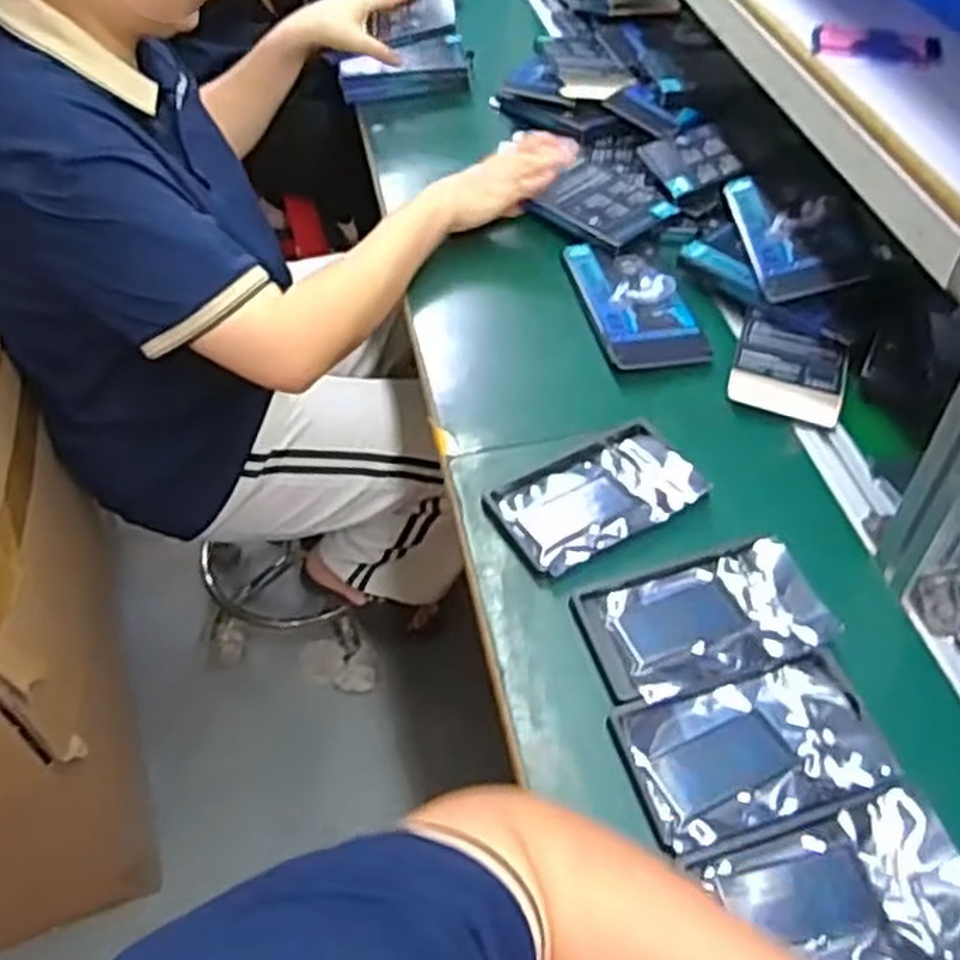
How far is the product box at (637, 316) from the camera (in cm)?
85.1
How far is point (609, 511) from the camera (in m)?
0.69
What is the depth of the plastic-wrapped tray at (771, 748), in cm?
56.2
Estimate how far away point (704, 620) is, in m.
0.62
